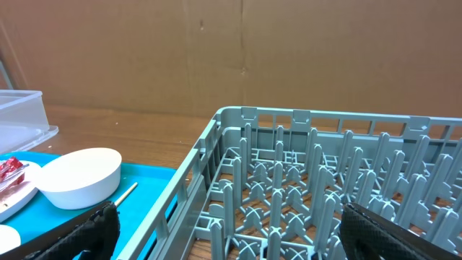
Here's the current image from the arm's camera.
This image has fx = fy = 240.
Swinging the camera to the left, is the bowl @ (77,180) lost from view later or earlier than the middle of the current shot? later
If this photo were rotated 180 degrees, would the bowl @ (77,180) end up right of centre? yes
